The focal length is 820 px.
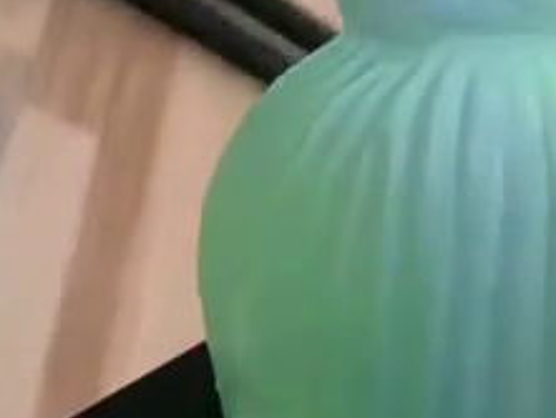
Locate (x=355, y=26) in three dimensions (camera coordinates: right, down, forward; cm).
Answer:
(0.9, -2.0, 8.9)

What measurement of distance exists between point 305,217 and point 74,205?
0.37m

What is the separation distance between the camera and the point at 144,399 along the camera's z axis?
0.283ft

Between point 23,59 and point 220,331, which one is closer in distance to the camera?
point 220,331

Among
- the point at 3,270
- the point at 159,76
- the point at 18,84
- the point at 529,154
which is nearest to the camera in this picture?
the point at 529,154

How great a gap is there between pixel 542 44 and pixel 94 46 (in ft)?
1.43

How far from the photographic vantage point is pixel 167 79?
20.36 inches

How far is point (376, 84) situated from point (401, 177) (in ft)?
0.04

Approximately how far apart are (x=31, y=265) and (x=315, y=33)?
0.29m

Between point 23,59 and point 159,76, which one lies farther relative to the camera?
point 159,76

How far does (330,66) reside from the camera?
87 mm

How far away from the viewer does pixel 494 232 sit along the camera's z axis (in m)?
0.07

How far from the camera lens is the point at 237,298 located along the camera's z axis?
0.276ft

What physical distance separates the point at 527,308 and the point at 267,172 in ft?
0.09

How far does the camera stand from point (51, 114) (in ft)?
1.48

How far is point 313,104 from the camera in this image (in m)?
0.08

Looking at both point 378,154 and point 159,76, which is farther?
point 159,76

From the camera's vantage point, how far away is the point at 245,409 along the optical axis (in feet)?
0.28

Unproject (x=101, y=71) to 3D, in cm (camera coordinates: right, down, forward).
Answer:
(-9.8, -7.8, 48.6)

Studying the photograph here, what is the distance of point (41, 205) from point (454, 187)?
37.5 cm

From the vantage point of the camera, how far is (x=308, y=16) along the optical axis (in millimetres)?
614

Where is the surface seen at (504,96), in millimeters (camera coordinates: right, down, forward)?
(22, -11, 77)

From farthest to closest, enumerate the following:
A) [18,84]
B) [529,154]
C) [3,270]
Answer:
[18,84] → [3,270] → [529,154]
